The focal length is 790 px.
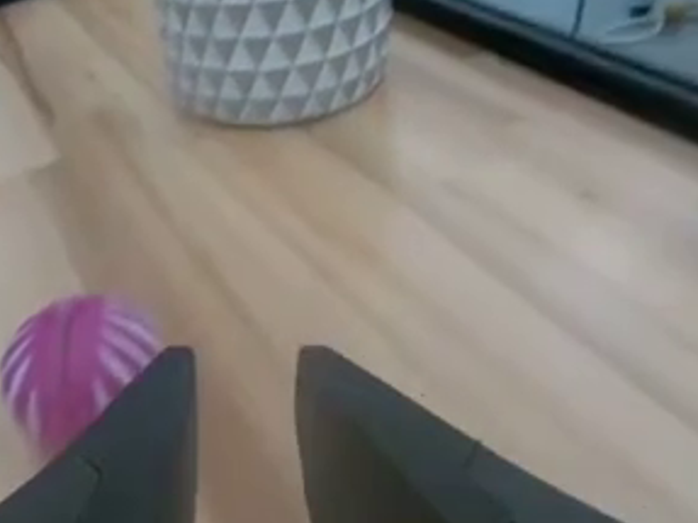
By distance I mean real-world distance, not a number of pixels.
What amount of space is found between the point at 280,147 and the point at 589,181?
0.479ft

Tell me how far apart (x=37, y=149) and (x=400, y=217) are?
0.702 ft

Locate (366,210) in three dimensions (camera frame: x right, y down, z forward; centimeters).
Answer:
(0.6, -2.3, 36.3)

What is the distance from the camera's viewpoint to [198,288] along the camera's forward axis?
325 millimetres

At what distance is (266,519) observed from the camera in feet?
0.782

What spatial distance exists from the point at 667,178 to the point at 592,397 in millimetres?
138

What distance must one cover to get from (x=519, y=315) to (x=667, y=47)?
232.5cm

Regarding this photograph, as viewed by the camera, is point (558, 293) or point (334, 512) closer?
point (334, 512)

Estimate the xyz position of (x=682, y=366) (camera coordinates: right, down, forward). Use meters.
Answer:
(0.105, 0.034, 0.285)

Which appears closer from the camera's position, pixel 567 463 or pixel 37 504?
pixel 37 504

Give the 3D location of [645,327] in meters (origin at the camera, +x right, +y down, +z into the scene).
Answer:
(0.099, 0.022, 0.300)

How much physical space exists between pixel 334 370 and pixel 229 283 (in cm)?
23.2

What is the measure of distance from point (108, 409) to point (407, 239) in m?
0.269

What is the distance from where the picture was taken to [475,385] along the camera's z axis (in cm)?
28.0

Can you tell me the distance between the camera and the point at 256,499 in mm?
244

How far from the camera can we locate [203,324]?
1.007 feet

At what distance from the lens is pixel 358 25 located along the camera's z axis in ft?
1.358

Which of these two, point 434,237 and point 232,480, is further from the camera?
point 434,237

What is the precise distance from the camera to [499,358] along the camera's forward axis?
0.948 feet

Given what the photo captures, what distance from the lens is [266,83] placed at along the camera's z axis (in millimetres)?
408

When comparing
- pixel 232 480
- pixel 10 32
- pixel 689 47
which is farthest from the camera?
pixel 689 47

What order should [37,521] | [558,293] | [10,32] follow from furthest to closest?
[10,32], [558,293], [37,521]

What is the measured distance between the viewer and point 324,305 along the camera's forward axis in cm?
31.4
